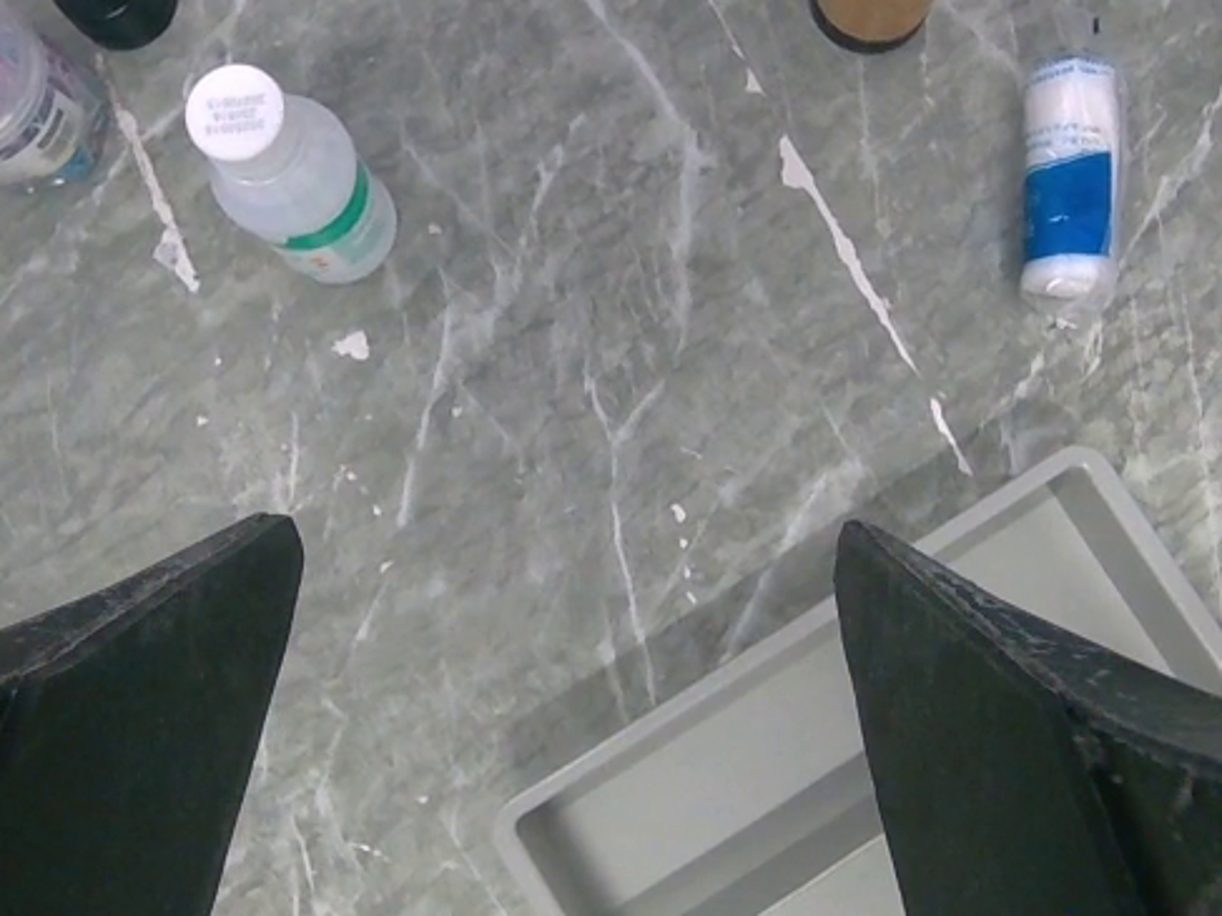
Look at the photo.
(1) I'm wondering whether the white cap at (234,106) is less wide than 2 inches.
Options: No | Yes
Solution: Yes
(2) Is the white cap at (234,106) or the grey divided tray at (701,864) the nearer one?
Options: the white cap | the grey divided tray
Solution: the white cap
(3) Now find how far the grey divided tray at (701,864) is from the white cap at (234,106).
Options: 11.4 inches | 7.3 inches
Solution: 11.4 inches
